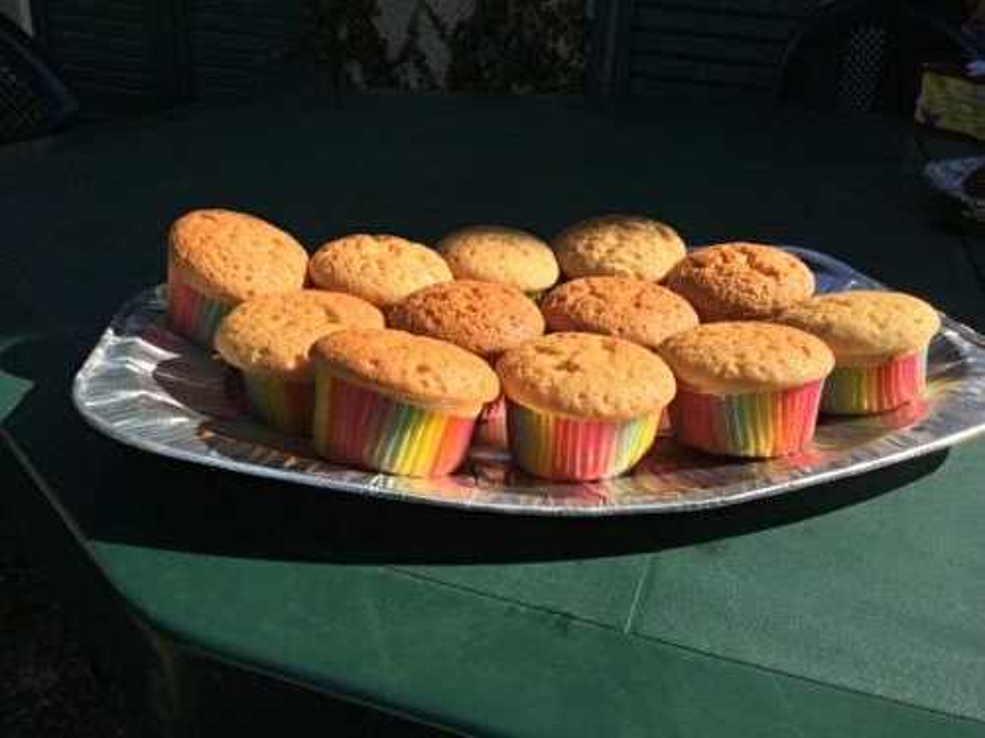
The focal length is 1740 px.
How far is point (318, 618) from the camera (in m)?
0.599
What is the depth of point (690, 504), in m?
0.642
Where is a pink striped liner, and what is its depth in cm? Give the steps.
Pixel: (747, 420)
Edges: (670, 422), (816, 420)
Size in the image = sqrt((816 - 670)^2 + (422 - 420)^2) = 146 px
Real size: about 5.8 cm
Distance from the camera = focal length * real size / size in the image = 1740 * 5.8 / 146 = 69.1 cm
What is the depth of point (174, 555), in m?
0.627
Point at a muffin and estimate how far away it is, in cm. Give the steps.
Pixel: (396, 400)
Edges: (316, 392), (495, 398)
Size in the image = sqrt((495 - 316)^2 + (398 - 392)^2) = 179 px
Real size: about 6.8 cm
Distance from the camera = focal length * real size / size in the image = 1740 * 6.8 / 179 = 66.1 cm
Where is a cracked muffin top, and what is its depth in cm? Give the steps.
Pixel: (408, 367)
Edges: (316, 345), (497, 388)
Size in the image = sqrt((497 - 316)^2 + (388 - 345)^2) = 186 px
Real size: about 7.1 cm
Distance from the camera = focal length * real size / size in the image = 1740 * 7.1 / 186 = 66.4 cm
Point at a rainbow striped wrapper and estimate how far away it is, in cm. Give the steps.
Pixel: (387, 431)
Edges: (316, 412), (467, 451)
Size in the image = sqrt((467 - 316)^2 + (451 - 412)^2) = 156 px
Real size: about 5.9 cm
Distance from the camera = focal length * real size / size in the image = 1740 * 5.9 / 156 = 65.8 cm
